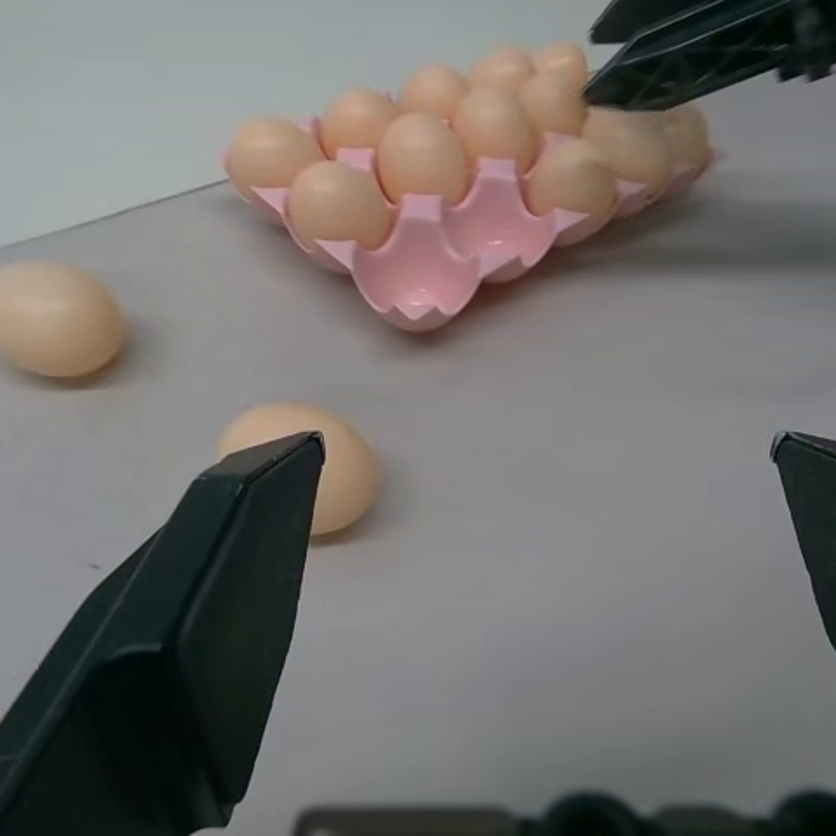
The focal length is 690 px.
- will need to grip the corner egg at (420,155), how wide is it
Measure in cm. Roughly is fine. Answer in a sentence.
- The span of the corner egg at (420,155) from edge to edge is 4 centimetres.
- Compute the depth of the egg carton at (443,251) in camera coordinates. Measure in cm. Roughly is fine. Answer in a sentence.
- Looking through the camera, the egg carton at (443,251) is about 29 centimetres away.
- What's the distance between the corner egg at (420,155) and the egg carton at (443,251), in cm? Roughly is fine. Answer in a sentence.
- distance from the corner egg at (420,155) to the egg carton at (443,251) is roughly 4 centimetres
